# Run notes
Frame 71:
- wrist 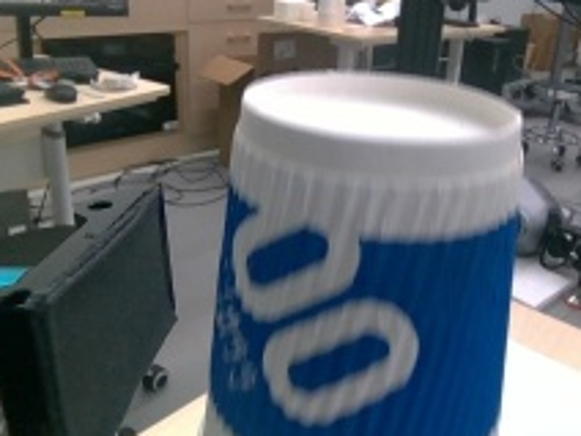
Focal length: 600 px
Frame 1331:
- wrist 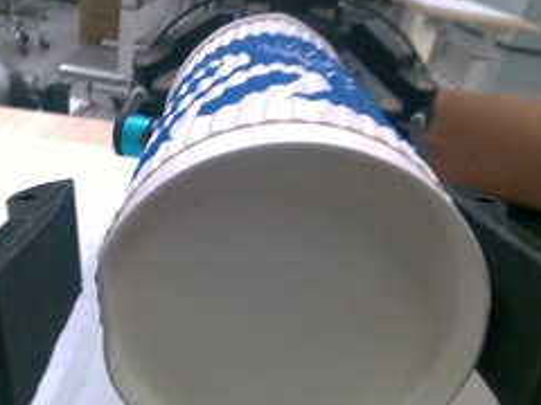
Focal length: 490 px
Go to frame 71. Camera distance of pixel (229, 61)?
2.67 metres

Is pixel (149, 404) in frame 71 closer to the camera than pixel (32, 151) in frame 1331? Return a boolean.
false

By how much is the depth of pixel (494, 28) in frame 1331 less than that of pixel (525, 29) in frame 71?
1.95 metres

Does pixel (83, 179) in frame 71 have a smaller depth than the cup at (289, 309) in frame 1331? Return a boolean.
false

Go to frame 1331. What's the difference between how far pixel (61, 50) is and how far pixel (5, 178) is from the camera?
2.61 metres

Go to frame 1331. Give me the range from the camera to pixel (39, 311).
0.08 metres

